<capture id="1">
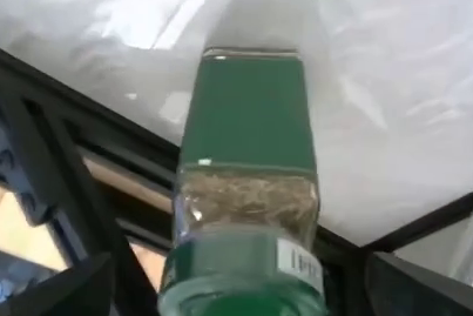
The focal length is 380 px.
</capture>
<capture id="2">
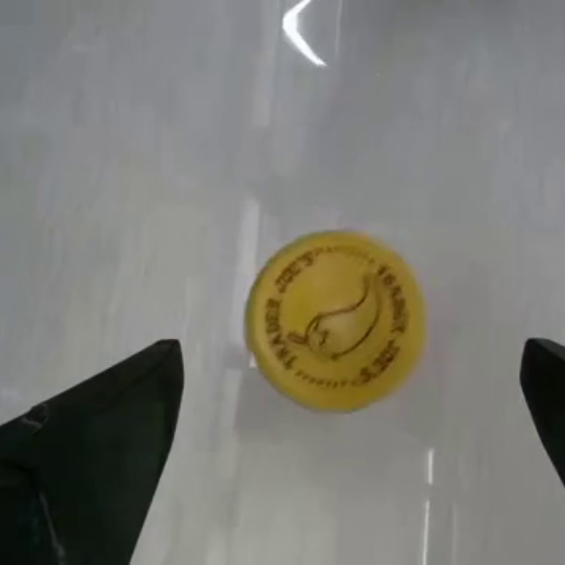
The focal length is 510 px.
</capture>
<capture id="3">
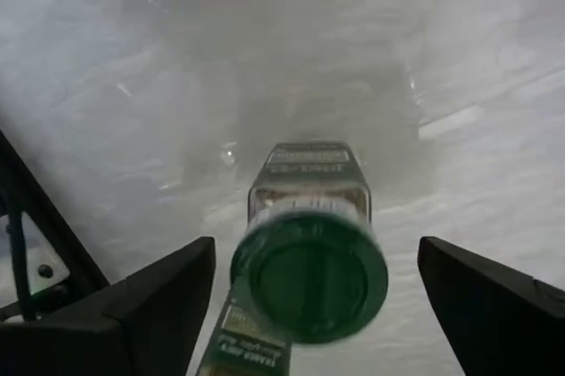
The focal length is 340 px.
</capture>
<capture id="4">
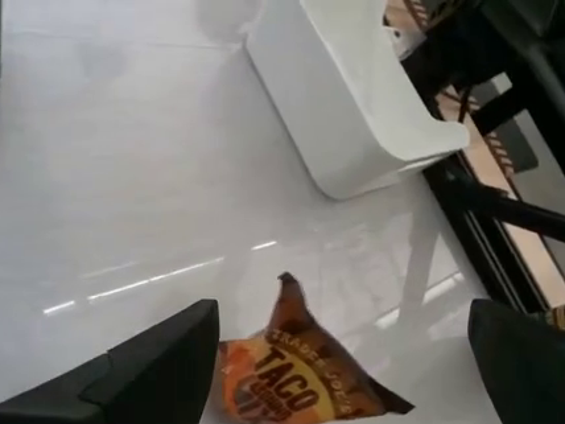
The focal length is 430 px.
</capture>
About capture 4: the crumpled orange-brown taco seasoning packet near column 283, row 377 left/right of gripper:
Left
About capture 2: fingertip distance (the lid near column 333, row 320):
0.9 inches
